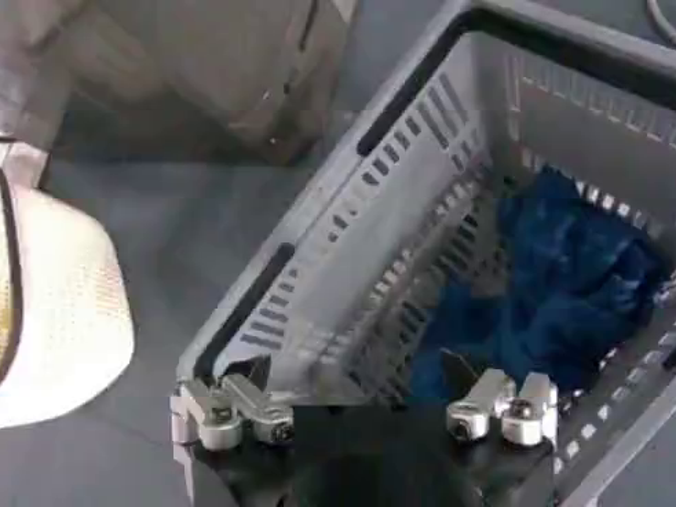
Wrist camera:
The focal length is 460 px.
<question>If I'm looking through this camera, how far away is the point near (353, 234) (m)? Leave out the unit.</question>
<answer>0.437</answer>
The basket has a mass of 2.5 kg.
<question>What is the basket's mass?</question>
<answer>2.5 kg</answer>
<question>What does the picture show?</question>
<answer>A gripper is held over a grey plastic basket with a crumpled blue cloth inside.</answer>
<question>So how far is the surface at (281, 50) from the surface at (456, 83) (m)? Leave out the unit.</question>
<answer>0.224</answer>
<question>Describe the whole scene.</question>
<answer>A grey slotted basket with dark handles sits on a grey floor, with crumpled blue fabric inside it. To the left are part of a white perforated container and a brownish-grey item that looks like a bag. Two metal-and-black gripper fingers reach in from the bottom edge.</answer>
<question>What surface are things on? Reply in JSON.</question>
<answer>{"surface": "smooth grey floor"}</answer>
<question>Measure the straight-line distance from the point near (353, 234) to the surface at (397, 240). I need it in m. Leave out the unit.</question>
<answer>0.070</answer>
